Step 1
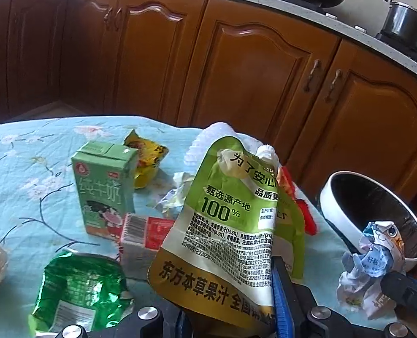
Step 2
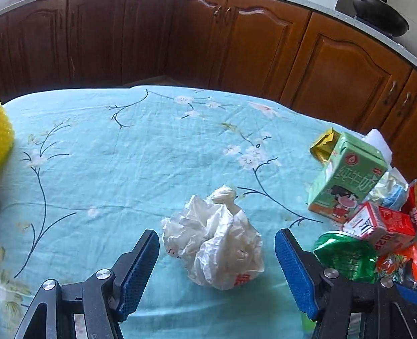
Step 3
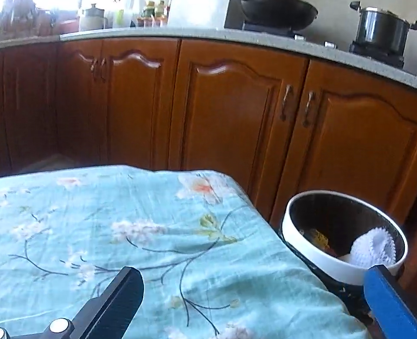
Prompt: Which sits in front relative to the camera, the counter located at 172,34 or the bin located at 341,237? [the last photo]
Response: the bin

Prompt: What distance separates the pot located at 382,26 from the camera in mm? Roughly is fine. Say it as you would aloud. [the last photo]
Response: seven hundred three millimetres

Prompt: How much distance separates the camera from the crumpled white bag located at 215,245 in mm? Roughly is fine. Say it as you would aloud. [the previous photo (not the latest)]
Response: one hundred three millimetres

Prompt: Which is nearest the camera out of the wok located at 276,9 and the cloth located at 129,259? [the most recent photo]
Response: the cloth

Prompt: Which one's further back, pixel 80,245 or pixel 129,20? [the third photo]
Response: pixel 129,20

